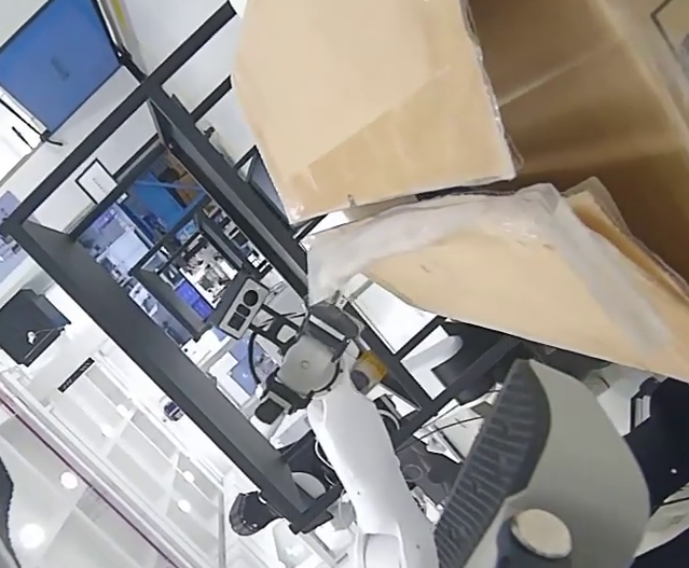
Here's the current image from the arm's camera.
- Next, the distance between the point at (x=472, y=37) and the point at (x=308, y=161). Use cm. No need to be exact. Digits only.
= 17
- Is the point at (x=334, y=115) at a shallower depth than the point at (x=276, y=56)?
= yes
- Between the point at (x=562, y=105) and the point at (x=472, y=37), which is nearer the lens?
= point at (x=472, y=37)
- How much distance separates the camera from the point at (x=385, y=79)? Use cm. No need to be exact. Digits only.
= 17
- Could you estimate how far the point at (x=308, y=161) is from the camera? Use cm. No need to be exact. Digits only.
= 30
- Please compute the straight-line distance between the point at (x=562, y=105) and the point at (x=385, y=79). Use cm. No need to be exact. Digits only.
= 5
